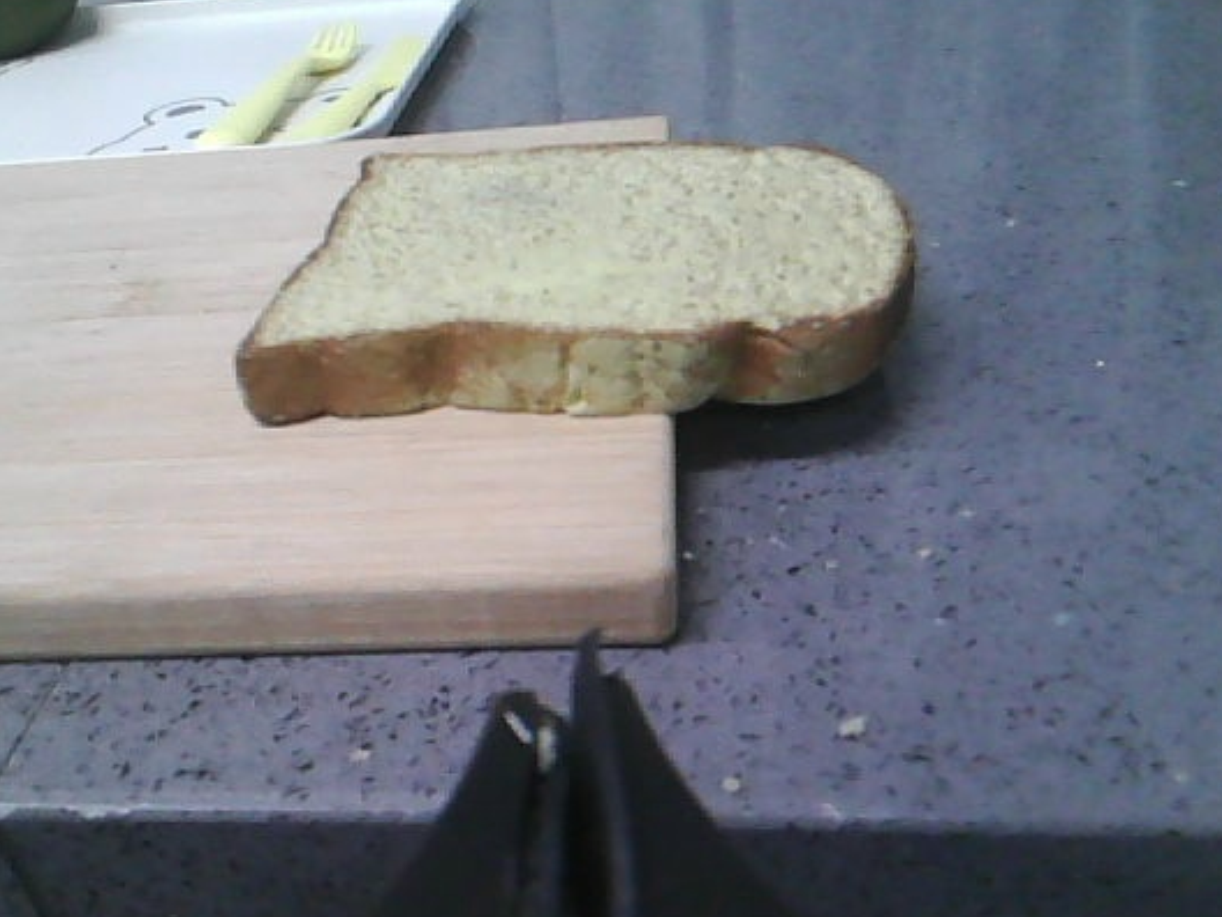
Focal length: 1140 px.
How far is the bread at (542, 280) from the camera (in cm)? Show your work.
True size ≈ 14.3 cm
Edges: (281, 288), (912, 271)
Size in the image = √((912 - 281)² + (288 - 271)²) = 631 px
Depth = focal length · true size / size in the image = 1140 · 14.3 / 631 = 25.8 cm
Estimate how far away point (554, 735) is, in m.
0.100
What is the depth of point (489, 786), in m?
0.091
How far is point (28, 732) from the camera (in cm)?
20.1
